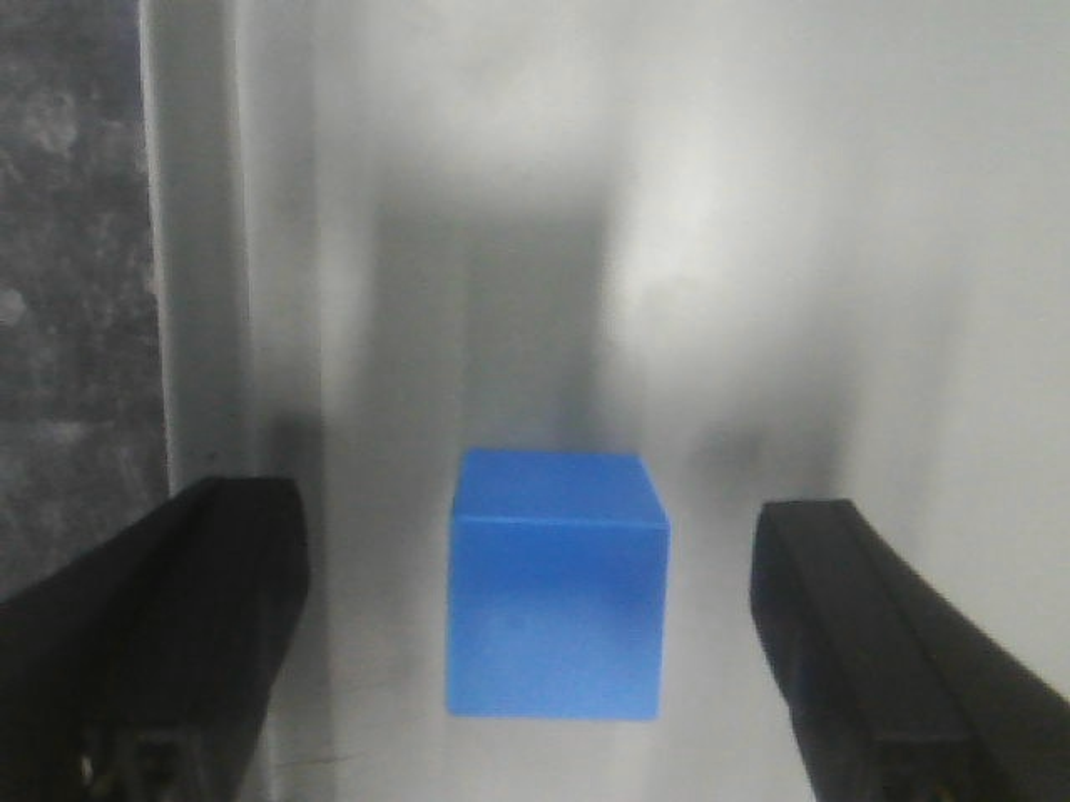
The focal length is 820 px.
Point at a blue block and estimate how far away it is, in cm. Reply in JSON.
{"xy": [559, 543], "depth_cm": 13.0}
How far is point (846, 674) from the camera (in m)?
0.083
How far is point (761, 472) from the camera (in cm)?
16.6
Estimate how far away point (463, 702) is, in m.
0.135
